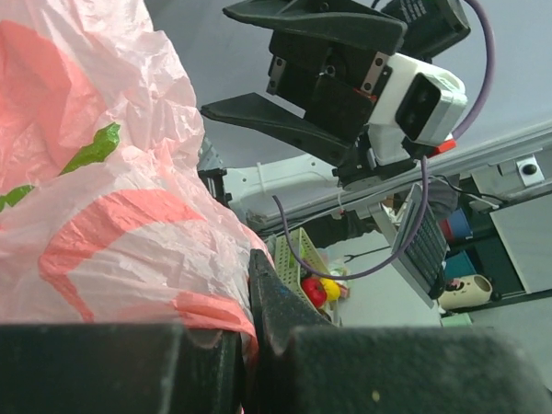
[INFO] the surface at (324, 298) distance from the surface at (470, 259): 7.9 feet
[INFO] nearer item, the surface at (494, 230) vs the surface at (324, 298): The surface at (324, 298)
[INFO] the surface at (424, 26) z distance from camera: 1.1 feet
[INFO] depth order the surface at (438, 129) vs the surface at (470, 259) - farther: The surface at (470, 259)
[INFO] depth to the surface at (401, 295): 9.5 feet
